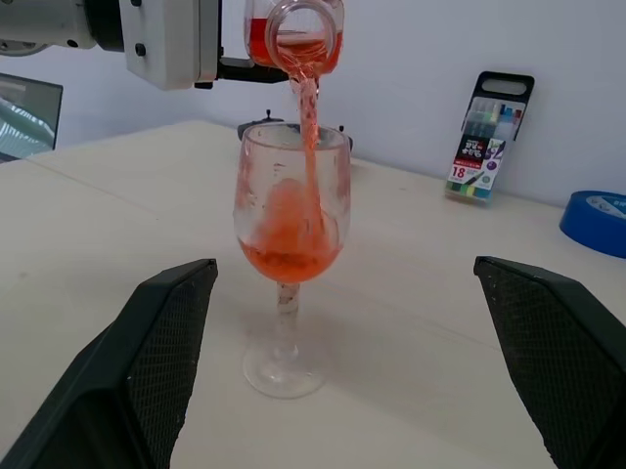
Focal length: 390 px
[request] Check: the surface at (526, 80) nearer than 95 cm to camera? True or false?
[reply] true
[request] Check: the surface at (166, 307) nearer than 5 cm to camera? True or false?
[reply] false
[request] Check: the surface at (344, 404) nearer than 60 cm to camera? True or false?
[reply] true
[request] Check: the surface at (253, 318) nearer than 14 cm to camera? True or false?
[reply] false
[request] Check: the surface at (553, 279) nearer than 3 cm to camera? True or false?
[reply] false
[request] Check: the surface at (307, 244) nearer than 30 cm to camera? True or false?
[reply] true
